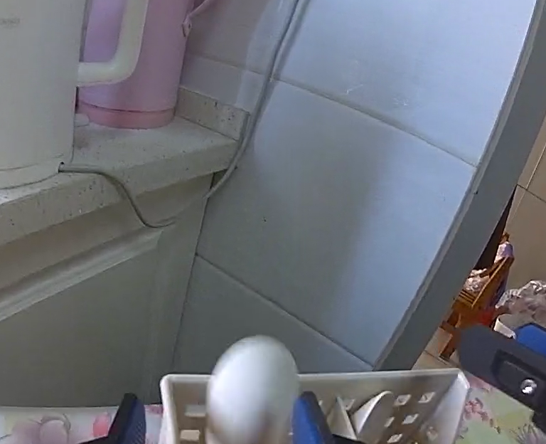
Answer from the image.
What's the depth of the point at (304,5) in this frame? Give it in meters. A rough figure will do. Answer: It's roughly 0.49 meters from the lens.
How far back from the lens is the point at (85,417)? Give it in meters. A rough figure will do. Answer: Roughly 0.27 meters.
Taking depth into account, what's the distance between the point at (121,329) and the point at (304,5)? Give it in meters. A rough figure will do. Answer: Approximately 0.50 meters.
